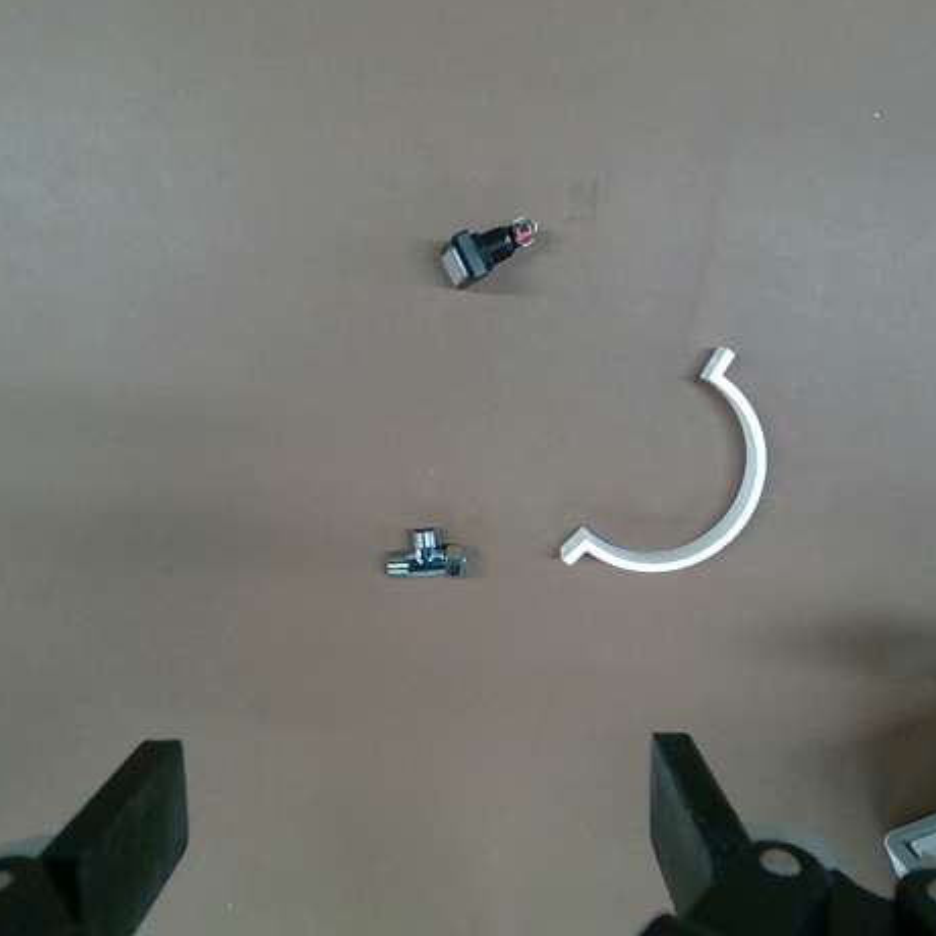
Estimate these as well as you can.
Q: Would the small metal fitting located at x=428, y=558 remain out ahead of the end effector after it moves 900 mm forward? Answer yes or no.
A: No.
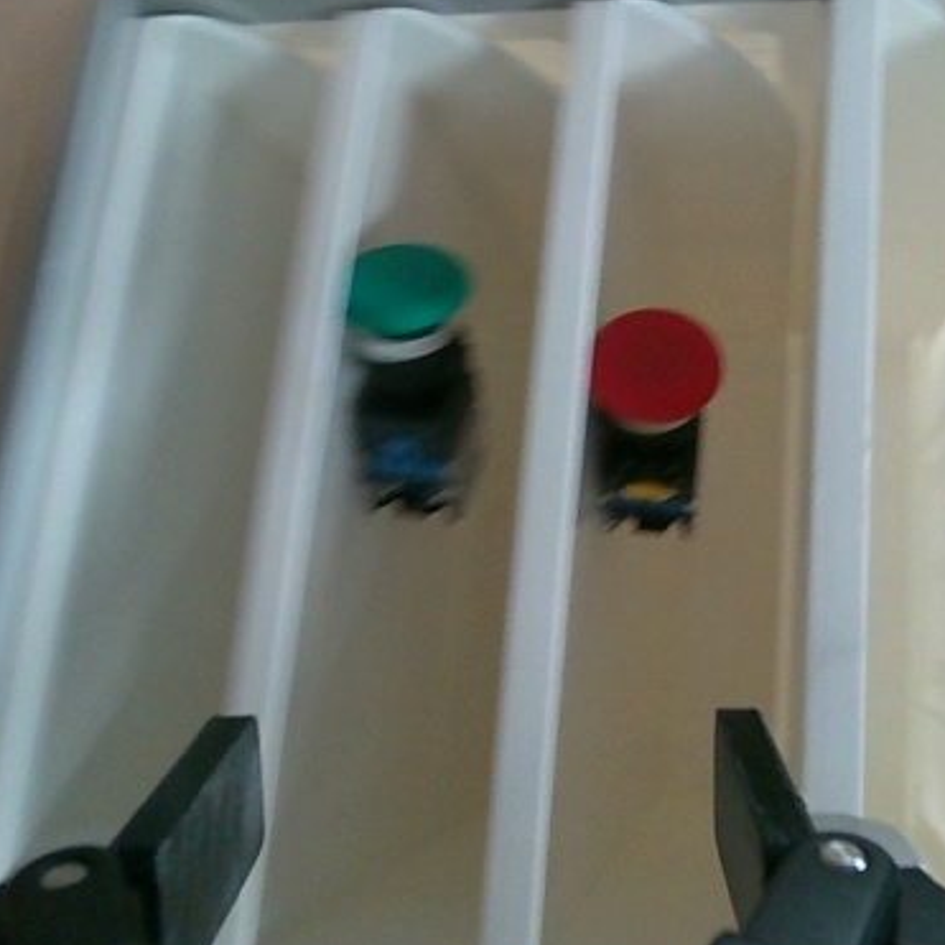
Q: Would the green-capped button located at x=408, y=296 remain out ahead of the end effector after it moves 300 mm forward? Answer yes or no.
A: No.
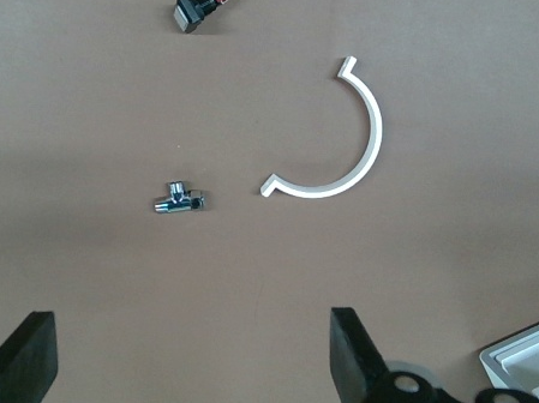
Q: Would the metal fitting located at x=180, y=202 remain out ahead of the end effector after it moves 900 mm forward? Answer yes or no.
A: No.
